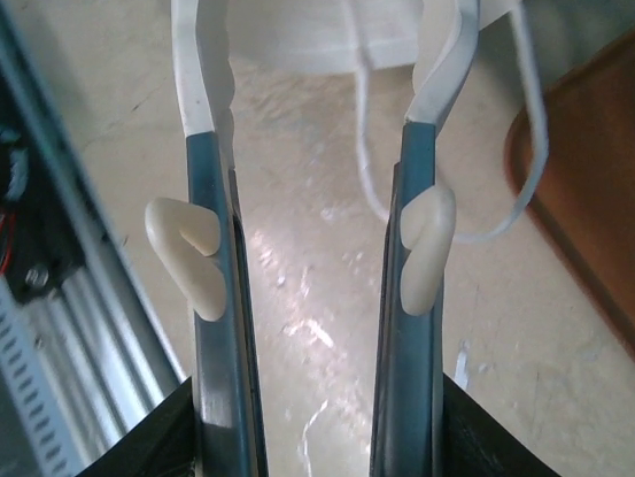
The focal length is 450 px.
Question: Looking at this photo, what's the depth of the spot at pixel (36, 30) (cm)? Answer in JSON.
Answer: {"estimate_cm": 33.7}

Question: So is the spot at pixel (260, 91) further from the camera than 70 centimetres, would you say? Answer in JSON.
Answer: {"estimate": false}

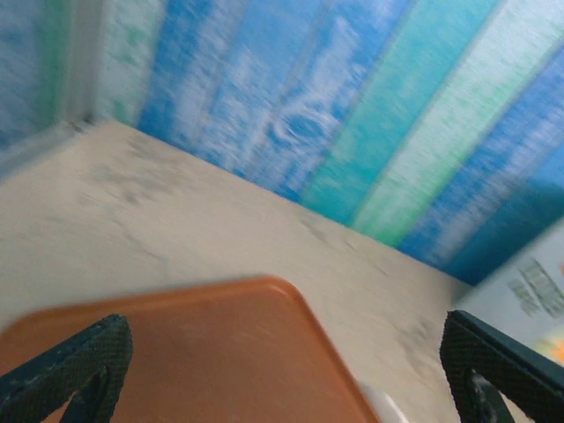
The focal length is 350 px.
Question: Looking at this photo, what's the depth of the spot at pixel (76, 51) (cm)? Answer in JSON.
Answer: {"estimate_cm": 45.7}

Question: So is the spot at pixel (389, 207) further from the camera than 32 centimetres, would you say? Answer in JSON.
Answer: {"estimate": true}

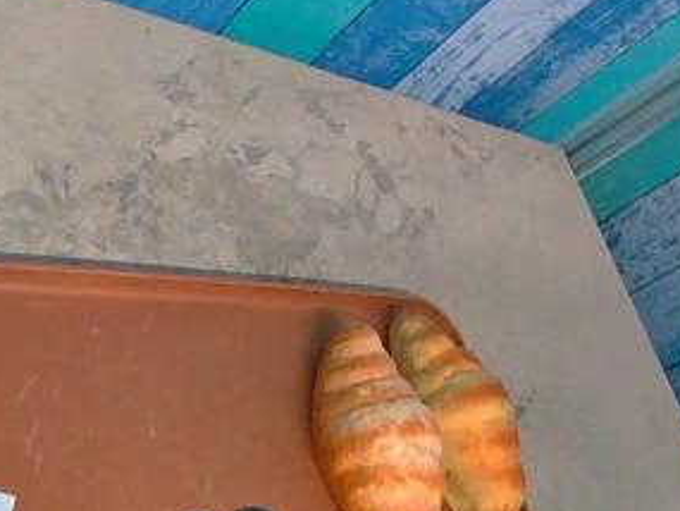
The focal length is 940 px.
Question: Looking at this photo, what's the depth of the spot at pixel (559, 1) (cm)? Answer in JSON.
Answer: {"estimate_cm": 78.1}

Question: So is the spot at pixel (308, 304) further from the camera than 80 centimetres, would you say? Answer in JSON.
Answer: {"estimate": false}

